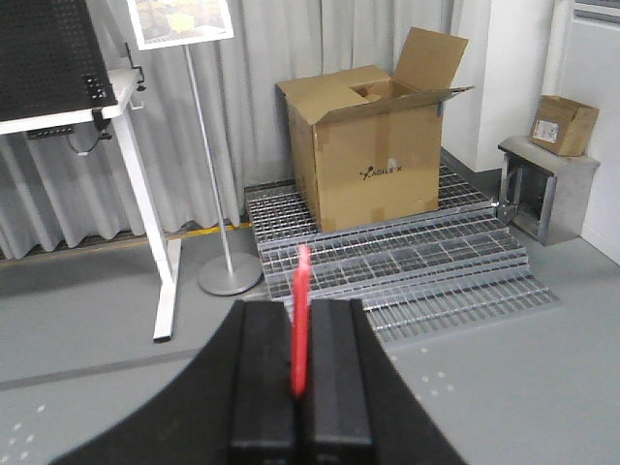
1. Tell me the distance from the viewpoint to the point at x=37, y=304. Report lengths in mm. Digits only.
1922
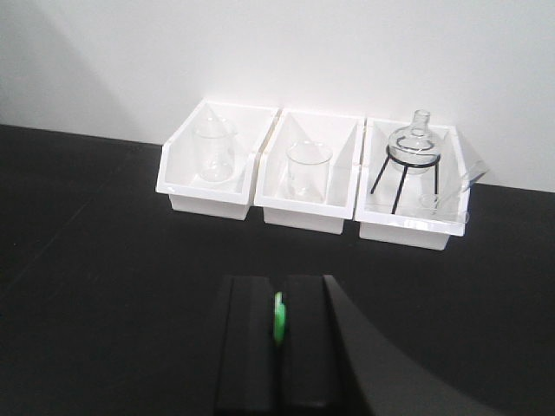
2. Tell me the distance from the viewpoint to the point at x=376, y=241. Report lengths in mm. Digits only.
687
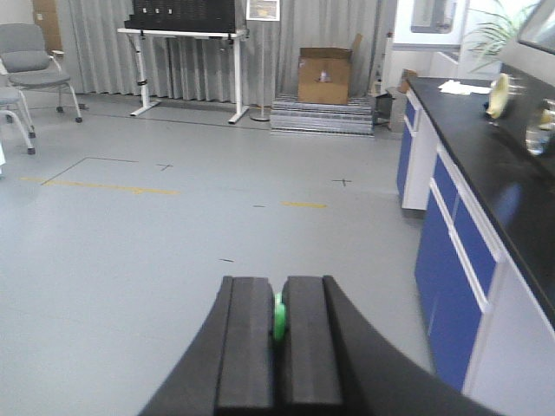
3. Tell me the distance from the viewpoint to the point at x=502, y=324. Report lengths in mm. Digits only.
991
